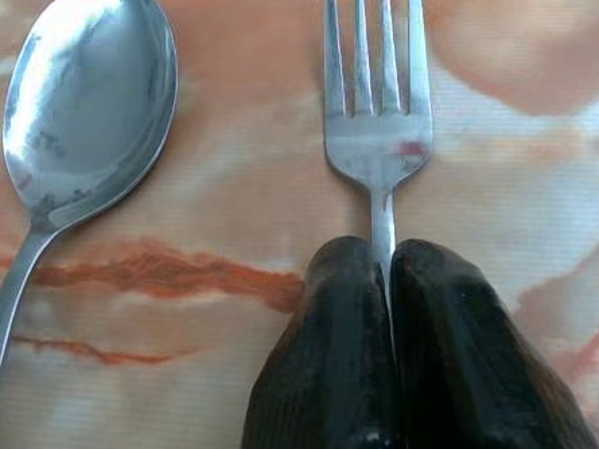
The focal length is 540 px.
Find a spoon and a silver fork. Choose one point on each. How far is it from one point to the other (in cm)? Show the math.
Spoon: at (90, 100), depth ≈ 11.7 cm
Silver fork: at (378, 147), depth ≈ 11.9 cm
Gap across the image ≈ 6.4 cm
Depth gap = 11.9 − 11.7 = 0.2 cm
Straight-line distance = √(gap across the image² + depth gap²) = √(6.4² + 0.2²) = 6.4 cm
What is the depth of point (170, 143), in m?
0.13
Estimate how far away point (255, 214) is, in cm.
11.8
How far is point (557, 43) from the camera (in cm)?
12.6
